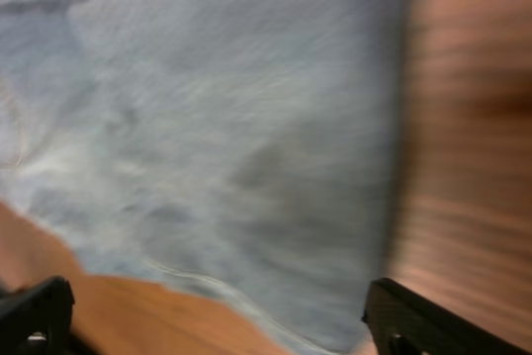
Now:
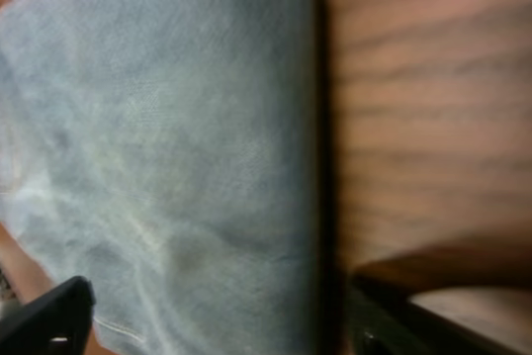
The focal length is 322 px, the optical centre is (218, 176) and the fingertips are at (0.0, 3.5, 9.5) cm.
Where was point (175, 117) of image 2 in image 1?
[291, 104]
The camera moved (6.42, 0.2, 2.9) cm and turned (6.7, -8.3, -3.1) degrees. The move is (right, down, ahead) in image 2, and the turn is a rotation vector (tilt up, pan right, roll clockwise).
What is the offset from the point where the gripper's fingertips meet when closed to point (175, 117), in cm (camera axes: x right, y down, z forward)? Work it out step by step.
Same point in image 1: (291, 104)
Lens distortion: small
Without the rotation = (291, 104) rotated by (-6.7, 8.3, 3.1) degrees = (343, 146)
Shift in x = 343 - 175 = 168 px
Pixels from centre = 343 - 218 = 125 px
Depth = (focal length · move right - pixels from centre · move ahead) / shift = (322 · 6.42 - 125 · 2.9) / 168 = (2067.24 - 362.5) / 168 = 1704.74 / 168 = 10.1 cm
Right of the camera = (x - centre x) · depth / focal length = (175 - 218) · 10.1 / 322 = -1.3 cm
Down from the camera = (y - centre y) · depth / focal length = (117 - 176) · 10.1 / 322 = -1.9 cm
From the fingertips = (right, down, depth) - fingertips = (-1.3, -1.9, 10.1) - (0.0, 3.5, 9.5) = (-1.3, -5.4, 0.6) cm
Is that point where the fingertips would close? no
